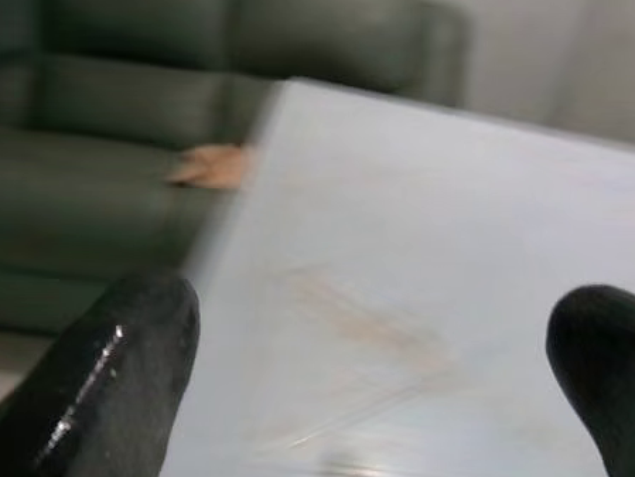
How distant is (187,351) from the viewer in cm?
9.5

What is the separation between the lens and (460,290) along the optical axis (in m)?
0.36

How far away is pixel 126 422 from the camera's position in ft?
0.23

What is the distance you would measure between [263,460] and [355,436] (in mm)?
40

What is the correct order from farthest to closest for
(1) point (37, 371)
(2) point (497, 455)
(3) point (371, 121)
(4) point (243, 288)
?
1. (3) point (371, 121)
2. (4) point (243, 288)
3. (2) point (497, 455)
4. (1) point (37, 371)

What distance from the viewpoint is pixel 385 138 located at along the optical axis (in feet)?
2.35

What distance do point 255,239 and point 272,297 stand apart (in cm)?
7.0

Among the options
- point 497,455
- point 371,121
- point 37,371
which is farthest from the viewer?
point 371,121

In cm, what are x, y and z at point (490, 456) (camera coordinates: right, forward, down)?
(7.0, 22.7, 8.9)

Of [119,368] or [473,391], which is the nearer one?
[119,368]

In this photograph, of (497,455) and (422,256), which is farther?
(422,256)

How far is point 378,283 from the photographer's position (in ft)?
1.14

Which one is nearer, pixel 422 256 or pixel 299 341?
pixel 299 341

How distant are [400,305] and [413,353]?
0.05 metres

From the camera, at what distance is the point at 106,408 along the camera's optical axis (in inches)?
2.56

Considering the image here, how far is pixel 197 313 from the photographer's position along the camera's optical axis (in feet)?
0.33

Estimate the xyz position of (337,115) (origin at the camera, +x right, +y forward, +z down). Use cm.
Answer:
(2.7, 75.5, -16.1)

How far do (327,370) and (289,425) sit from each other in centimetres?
4.3

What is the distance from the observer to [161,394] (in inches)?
3.27

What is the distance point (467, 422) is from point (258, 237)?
18.6cm

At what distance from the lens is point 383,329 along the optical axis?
0.989 ft

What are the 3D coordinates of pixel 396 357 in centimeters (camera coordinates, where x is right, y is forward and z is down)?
(3.9, 27.9, 5.8)

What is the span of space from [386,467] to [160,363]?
15.6 cm
